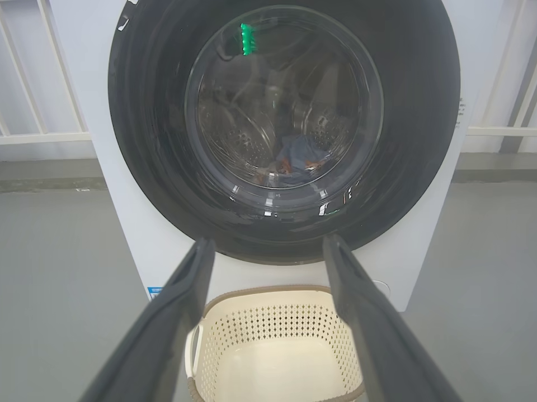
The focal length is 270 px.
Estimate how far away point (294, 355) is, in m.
0.562
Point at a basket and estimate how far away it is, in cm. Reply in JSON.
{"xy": [270, 352], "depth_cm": 56.9}
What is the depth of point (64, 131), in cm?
104.7
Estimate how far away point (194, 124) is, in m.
0.425
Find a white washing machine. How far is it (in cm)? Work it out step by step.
Location: (275, 109)
Edge pixels: (98, 155), (457, 155)
Apparent size = 457 - 98 = 359 px
Physical size: about 58.1 cm
Distance from the camera = focal length * physical size / apparent size = 270 * 58.1 / 359 = 43.7 cm
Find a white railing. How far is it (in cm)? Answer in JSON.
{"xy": [24, 138], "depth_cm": 103.2}
